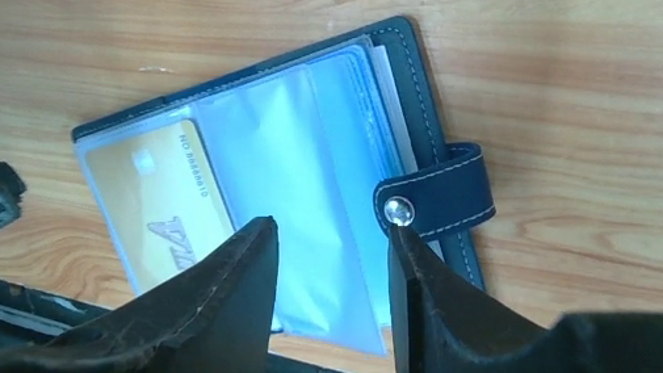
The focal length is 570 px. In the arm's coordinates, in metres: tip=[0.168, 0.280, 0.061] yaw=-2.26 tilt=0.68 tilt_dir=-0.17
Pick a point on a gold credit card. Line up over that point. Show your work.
Gold credit card: pixel (151, 174)
Spot straight below the gripper: (378, 189)
Gap right in the picture: about -0.093 m
Gap up in the picture: about -0.005 m, ignoring height (the point only appears above the landing spot because of the viewpoint)
Picture right, in the arm's axes = (cos(yaw), sin(yaw)) = (cos(-2.26), sin(-2.26)) = (-0.636, -0.772)
Picture up, in the arm's axes = (-sin(yaw), cos(yaw)) = (0.772, -0.636)
Move = gap right * picture right + gap up * picture up = -0.093 * (-0.636, -0.772) + (-0.005) * (0.772, -0.636) = (0.055, 0.075) m
Target = tip + move = (0.168, 0.280) + (0.055, 0.075) = (0.223, 0.355) m
Distance to move = sqrt(0.055^2 + 0.075^2) = 0.093 m
Lined up to begin with (within 0.02 m)? 0.093 >= 0.02, so no
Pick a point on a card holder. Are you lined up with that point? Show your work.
Card holder: pixel (318, 128)
Spot straight below the gripper: (378, 189)
Gap right in the picture: about -0.021 m
Gap up in the picture: about 0.018 m
Picture right, in the arm's axes = (cos(yaw), sin(yaw)) = (cos(-2.26), sin(-2.26)) = (-0.636, -0.772)
Picture up, in the arm's axes = (-sin(yaw), cos(yaw)) = (0.772, -0.636)
Move = gap right * picture right + gap up * picture up = -0.021 * (-0.636, -0.772) + 0.018 * (0.772, -0.636) = (0.027, 0.005) m
Target = tip + move = (0.168, 0.280) + (0.027, 0.005) = (0.195, 0.285) m
Distance to move = sqrt(0.027^2 + 0.005^2) = 0.027 m
Lined up (within 0.02 m)? 0.027 >= 0.02, so no
